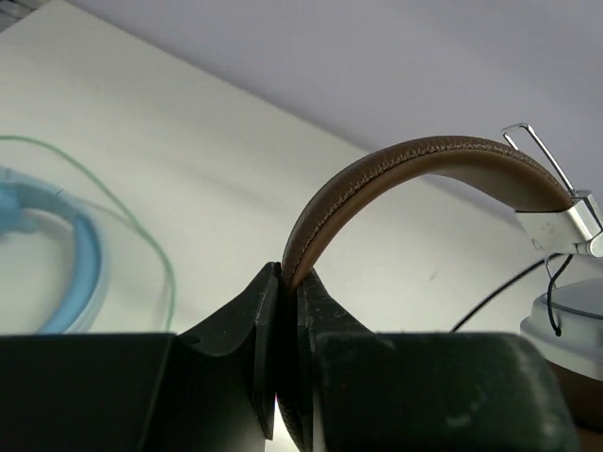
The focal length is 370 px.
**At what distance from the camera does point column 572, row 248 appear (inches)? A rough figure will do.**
6

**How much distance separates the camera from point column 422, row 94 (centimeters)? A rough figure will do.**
52

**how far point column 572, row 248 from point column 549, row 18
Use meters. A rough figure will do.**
0.41

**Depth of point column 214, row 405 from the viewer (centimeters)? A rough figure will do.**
5

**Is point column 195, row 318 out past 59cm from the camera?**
no

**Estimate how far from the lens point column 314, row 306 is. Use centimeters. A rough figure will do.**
10

